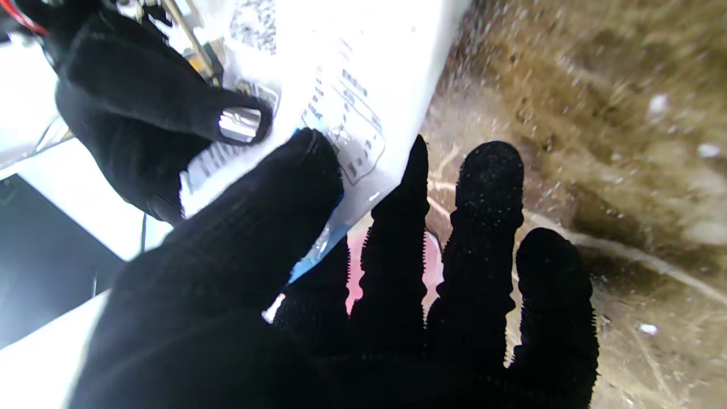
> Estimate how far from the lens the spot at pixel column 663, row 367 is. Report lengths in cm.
roughly 9.7 centimeters
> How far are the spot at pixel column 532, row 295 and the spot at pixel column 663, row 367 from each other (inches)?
roughly 1.8 inches
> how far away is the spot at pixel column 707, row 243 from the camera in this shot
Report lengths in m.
roughly 0.066 meters
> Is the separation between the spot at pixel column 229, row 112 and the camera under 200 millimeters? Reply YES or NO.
YES
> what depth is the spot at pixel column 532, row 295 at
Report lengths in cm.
roughly 10.3 centimeters
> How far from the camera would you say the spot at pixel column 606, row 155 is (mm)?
roughly 76 millimeters
